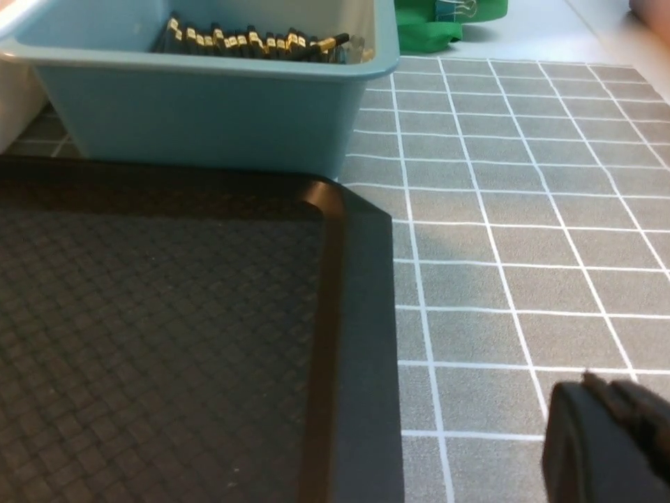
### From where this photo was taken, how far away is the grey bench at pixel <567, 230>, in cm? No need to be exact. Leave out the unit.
41

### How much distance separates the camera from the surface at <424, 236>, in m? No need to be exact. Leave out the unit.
0.40

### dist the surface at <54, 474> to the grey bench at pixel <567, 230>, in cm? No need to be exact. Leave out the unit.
32

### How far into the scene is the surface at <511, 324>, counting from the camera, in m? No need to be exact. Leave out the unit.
0.34

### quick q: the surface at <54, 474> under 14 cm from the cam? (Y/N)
N

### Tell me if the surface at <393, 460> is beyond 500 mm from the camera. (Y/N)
N

